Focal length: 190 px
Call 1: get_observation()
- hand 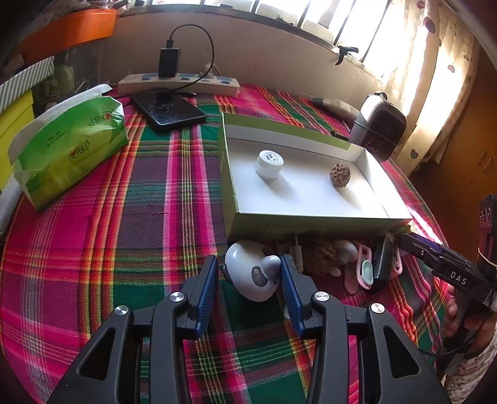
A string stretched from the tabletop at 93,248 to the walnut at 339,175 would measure 0.261 m.
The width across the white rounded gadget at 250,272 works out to 0.039 m.
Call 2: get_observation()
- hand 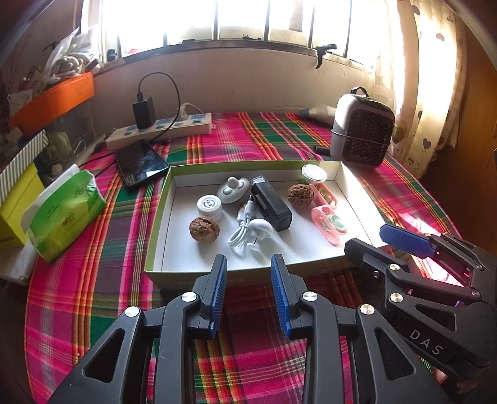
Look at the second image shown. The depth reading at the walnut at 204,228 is 0.175 m.
